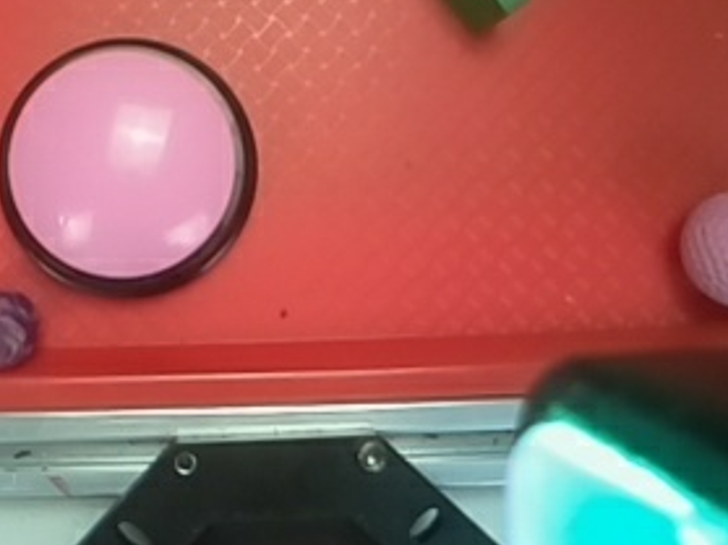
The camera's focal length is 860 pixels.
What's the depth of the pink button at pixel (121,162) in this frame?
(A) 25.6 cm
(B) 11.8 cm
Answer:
(A) 25.6 cm
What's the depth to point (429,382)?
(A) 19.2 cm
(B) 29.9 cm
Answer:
(B) 29.9 cm
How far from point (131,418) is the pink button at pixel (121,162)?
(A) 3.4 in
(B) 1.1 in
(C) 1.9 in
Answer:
(A) 3.4 in
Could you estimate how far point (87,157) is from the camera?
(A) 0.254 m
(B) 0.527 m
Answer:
(A) 0.254 m
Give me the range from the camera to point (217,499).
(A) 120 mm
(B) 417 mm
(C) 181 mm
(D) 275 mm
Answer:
(D) 275 mm
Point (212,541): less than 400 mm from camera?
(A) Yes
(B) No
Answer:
(A) Yes
